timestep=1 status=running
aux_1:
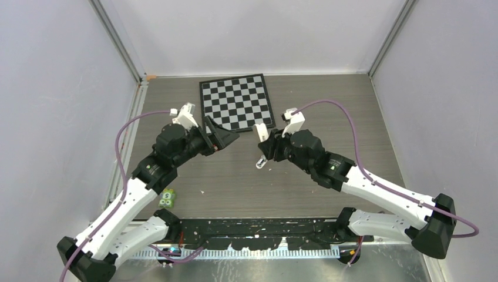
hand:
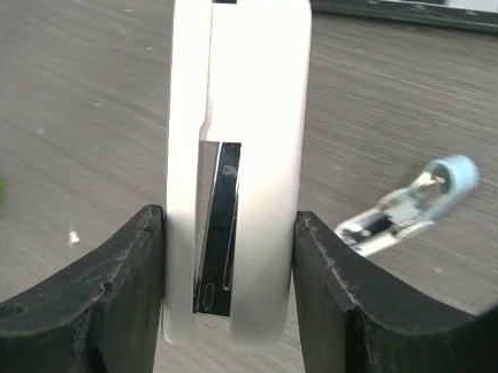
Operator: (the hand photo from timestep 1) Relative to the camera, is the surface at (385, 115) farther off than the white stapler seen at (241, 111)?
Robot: Yep
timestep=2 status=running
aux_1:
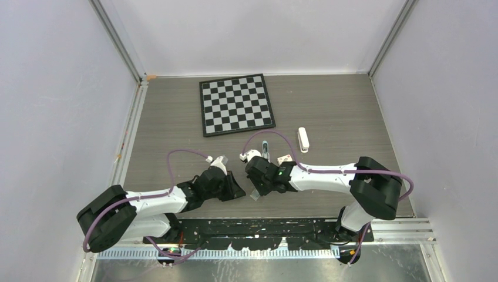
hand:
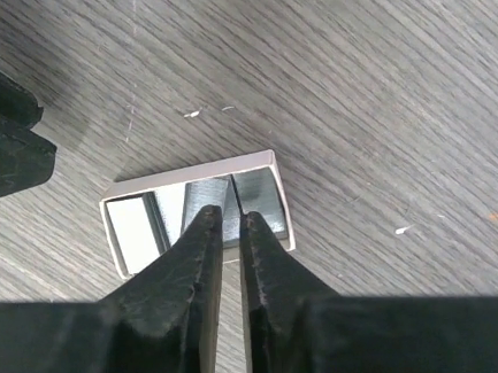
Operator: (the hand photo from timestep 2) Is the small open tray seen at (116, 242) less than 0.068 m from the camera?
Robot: Nope
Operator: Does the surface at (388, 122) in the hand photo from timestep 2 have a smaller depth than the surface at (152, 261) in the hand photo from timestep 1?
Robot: Nope
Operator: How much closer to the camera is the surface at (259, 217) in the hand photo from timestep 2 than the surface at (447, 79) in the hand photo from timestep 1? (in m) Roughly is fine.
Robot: 0.23
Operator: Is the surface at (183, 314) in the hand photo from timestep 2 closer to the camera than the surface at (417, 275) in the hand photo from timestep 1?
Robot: Yep
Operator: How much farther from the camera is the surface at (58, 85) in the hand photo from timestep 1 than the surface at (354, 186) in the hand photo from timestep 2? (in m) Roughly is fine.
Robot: 0.33
